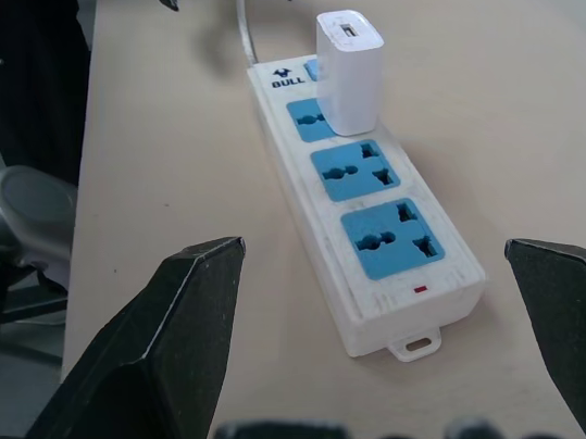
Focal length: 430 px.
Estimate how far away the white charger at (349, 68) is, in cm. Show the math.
Real span ≈ 5.8 cm
Edge pixels: (349, 10), (351, 134)
Span in the image = √((351 − 349)² + (134 − 10)²) = 124 px
Distance from the camera = focal length × real span ÷ span in the image = 430 × 5.8 ÷ 124 = 20.1 cm
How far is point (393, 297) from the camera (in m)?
0.157
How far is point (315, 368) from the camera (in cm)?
17.1
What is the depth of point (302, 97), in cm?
23.4
